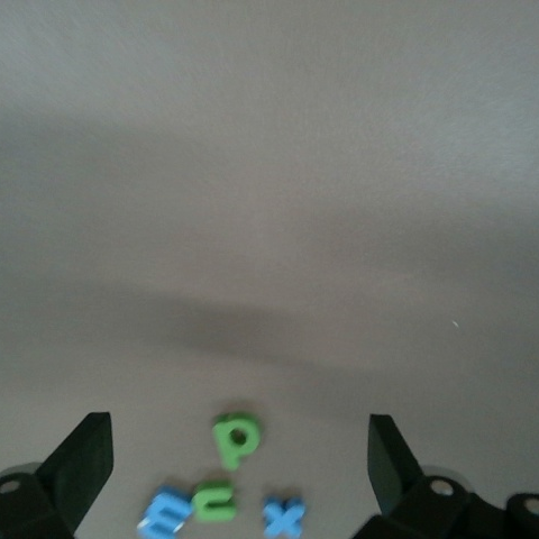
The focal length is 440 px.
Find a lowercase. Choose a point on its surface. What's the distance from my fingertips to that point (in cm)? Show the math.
Where the fingertips would meet: pixel (240, 438), depth ≈ 16.4 cm
Lowercase: pixel (225, 483), depth ≈ 26.3 cm
Forward = object depth − fingertip depth = 26.3 − 16.4 = 9.9 cm
Right of the fingertips ≈ -1.5 cm
Down from the fingertips ≈ 6.4 cm
Distance = √(forward² + right² + down²) = √(9.9² + (-1.5)² + 6.4²) = 11.9 cm
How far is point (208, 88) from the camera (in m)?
0.20
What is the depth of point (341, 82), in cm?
19.8
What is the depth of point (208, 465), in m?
0.26
